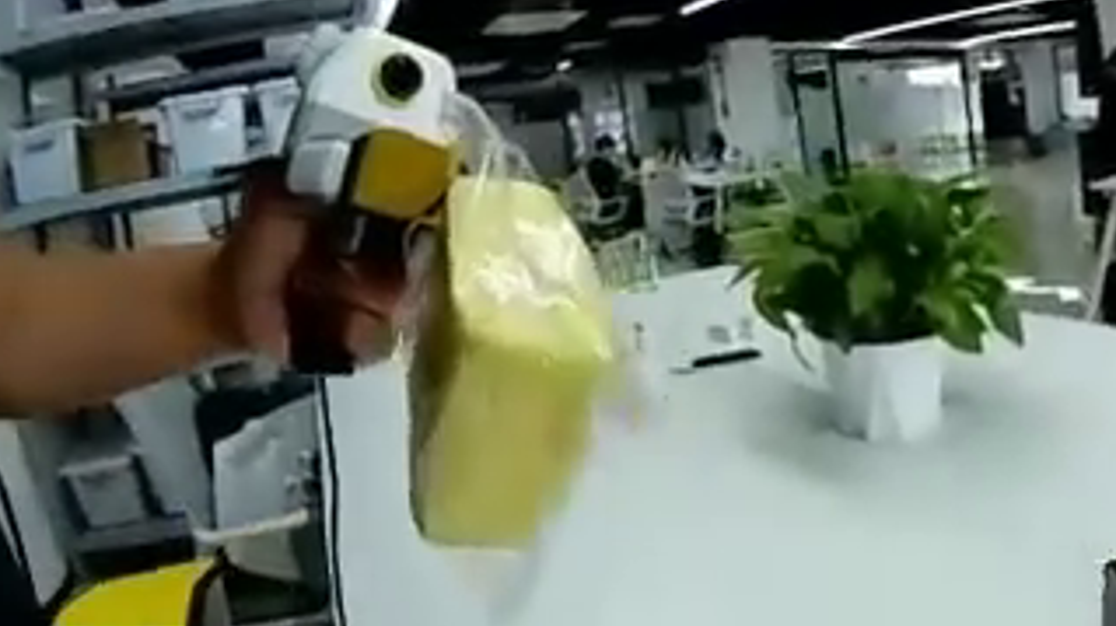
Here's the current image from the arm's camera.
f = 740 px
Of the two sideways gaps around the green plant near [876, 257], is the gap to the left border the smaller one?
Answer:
No.
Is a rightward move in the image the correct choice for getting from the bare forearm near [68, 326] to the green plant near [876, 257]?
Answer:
Yes.
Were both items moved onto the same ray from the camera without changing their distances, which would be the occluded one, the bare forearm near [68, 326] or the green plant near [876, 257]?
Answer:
The green plant.
